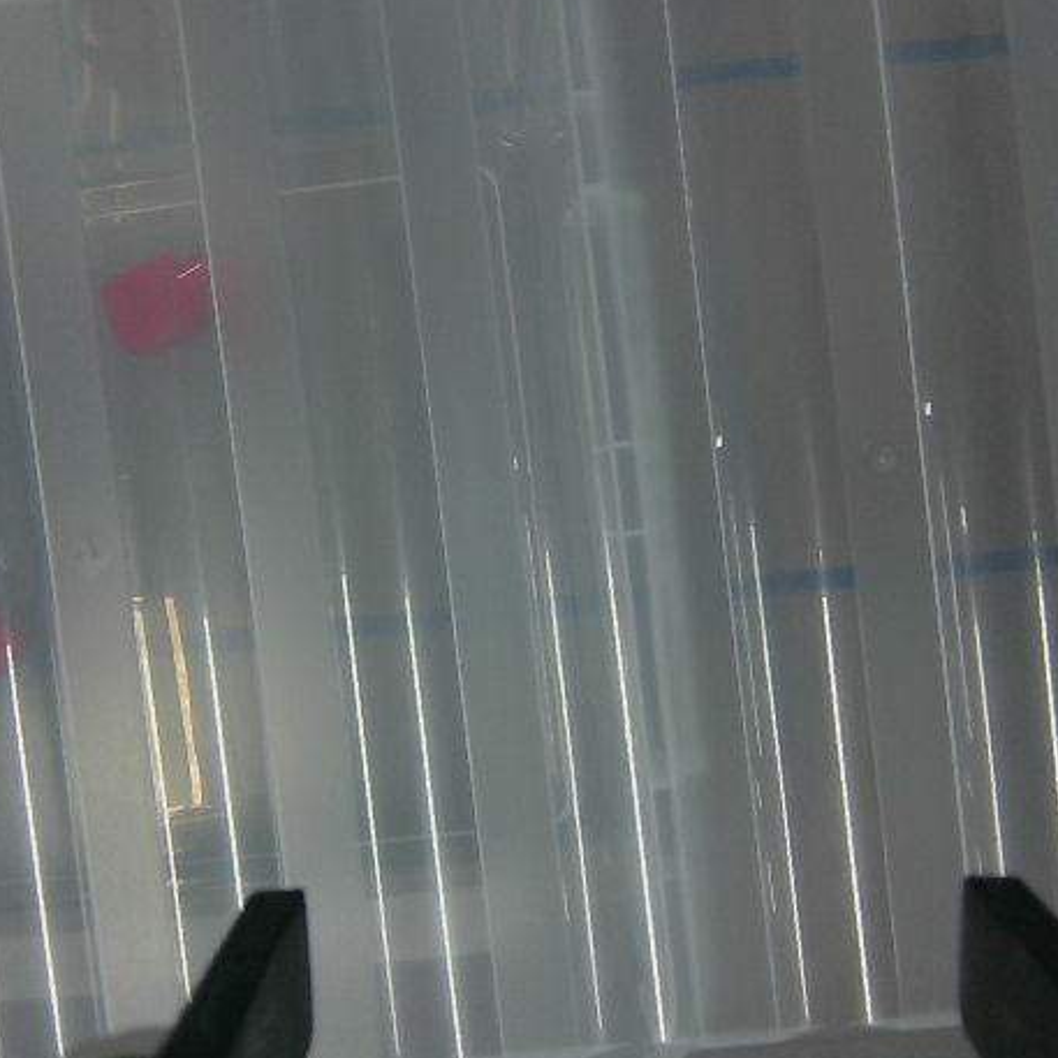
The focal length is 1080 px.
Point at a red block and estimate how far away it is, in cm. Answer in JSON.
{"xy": [160, 299], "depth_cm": 50.5}
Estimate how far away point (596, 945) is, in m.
0.513
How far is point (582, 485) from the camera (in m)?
0.507
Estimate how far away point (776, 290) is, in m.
0.504
